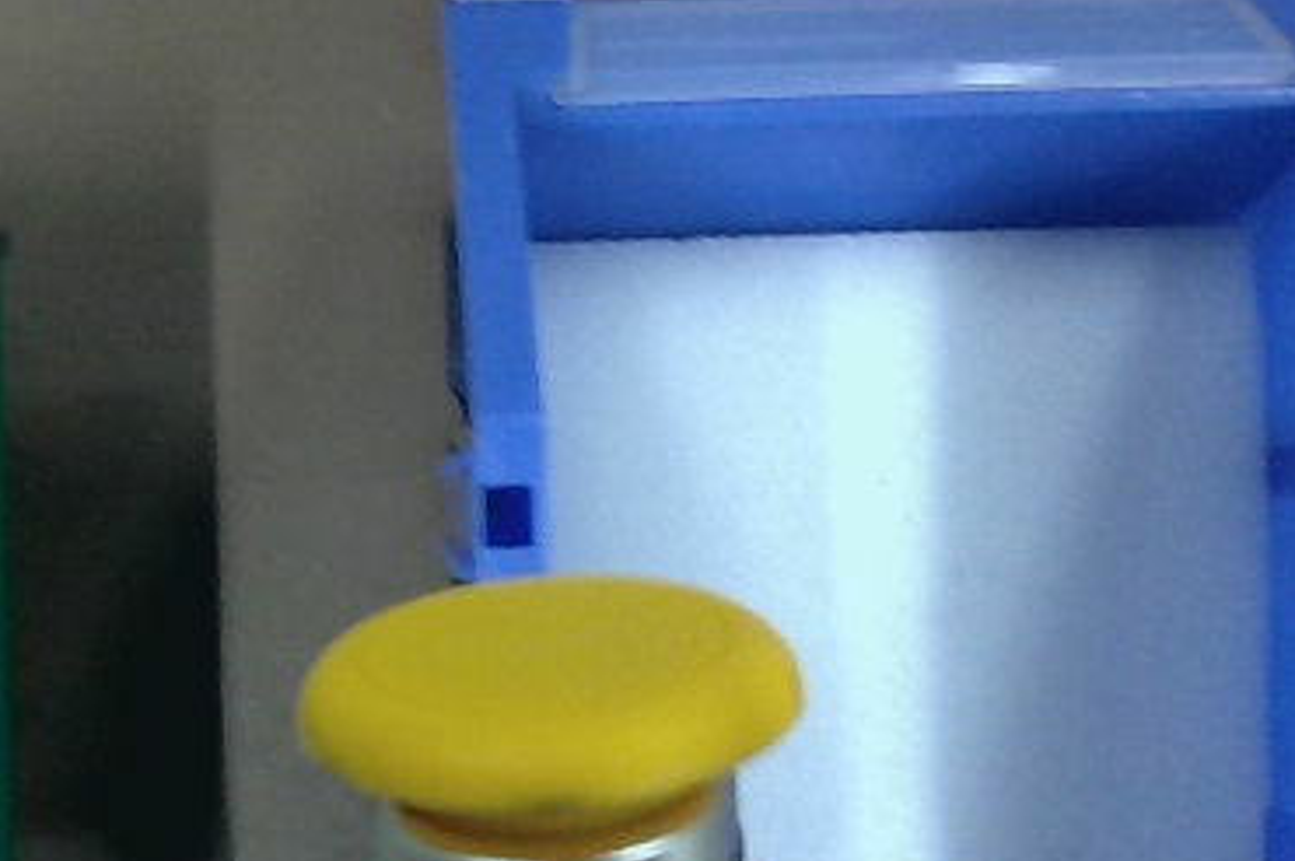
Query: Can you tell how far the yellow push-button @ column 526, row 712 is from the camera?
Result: The camera is separated from the yellow push-button @ column 526, row 712 by 12.7 cm.
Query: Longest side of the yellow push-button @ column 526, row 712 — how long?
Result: The actual length of the yellow push-button @ column 526, row 712 is close to 4.1 cm.
